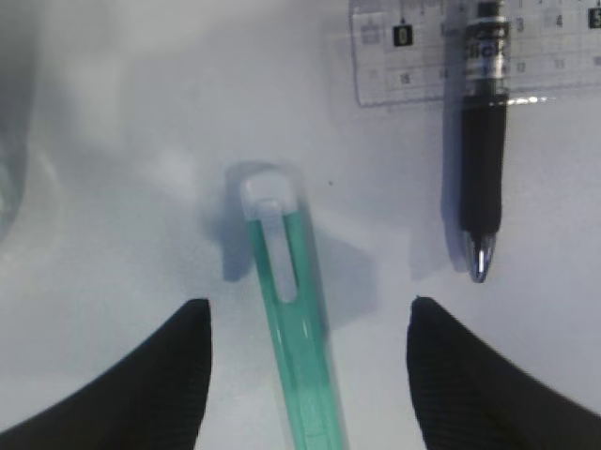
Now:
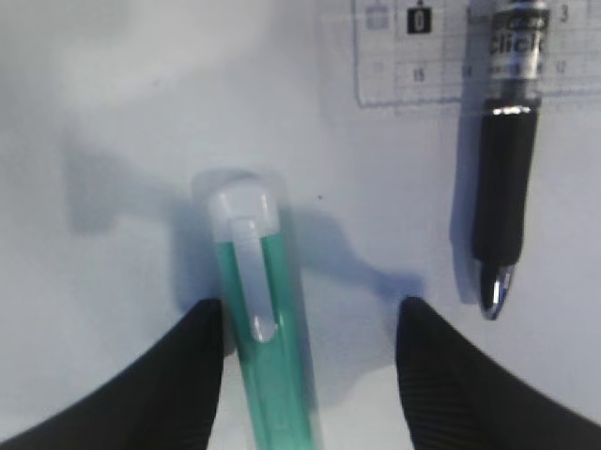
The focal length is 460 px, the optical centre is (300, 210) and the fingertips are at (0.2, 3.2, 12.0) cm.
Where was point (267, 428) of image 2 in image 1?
[291, 379]
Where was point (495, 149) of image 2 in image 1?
[472, 136]
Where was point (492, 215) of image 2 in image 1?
[474, 191]
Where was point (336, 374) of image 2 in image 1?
[349, 328]
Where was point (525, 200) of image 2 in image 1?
[501, 179]
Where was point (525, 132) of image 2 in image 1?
[497, 122]
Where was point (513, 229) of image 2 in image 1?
[493, 203]
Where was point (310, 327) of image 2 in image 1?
[326, 294]
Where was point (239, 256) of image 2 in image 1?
[266, 231]
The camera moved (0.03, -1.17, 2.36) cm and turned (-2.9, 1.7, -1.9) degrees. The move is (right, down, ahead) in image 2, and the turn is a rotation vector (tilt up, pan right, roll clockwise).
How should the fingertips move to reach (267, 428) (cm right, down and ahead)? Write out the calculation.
Same point in image 1: (291, 379)
Lens distortion: small
Corrected for the turn = (291, 379) rotated by (2.9, -1.7, 1.9) degrees = (272, 353)
Parallax in y = 353 - 428 = -75 px
Pixels from centre = 353 - 210 = 143 px
Depth = (focal length × move down - pixels from centre × move ahead) / parallax = (460 × (-1.17) - 143 × 2.36) / (-75) = (-538.2 - 337.48) / (-75) = -875.68 / (-75) = 11.7 cm
Right of the camera = (x - centre x) × depth / focal length = (267 - 300) × 11.7 / 460 = -0.8 cm
Down from the camera = (y - centre y) × depth / focal length = (428 - 210) × 11.7 / 460 = 5.5 cm
From the fingertips = (right, down, depth) - fingertips = (-0.8, 5.5, 11.7) - (0.2, 3.2, 12.0) = (-1.0, 2.3, -0.3) cm
Would closing now pinch that exact spot? no
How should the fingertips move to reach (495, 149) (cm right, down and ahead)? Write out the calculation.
Same point in image 1: (472, 136)
Lens distortion: small
Corrected for the turn = (472, 136) rotated by (2.9, -1.7, 1.9) degrees = (461, 118)
Parallax in x = 461 - 495 = -34 px
Pixels from centre = 461 - 300 = 161 px
Depth = (focal length × move right - pixels from centre × move ahead) / parallax = (460 × 0.03 - 161 × 2.36) / (-34) = (13.8 - 379.96) / (-34) = -366.16 / (-34) = 10.8 cm
Right of the camera = (x - centre x) × depth / focal length = (495 - 300) × 10.8 / 460 = 4.6 cm
Down from the camera = (y - centre y) × depth / focal length = (149 - 210) × 10.8 / 460 = -1.4 cm
From the fingertips = (right, down, depth) - fingertips = (4.6, -1.4, 10.8) - (0.2, 3.2, 12.0) = (4.4, -4.6, -1.2) cm
Would closing now pinch that exact spot? no
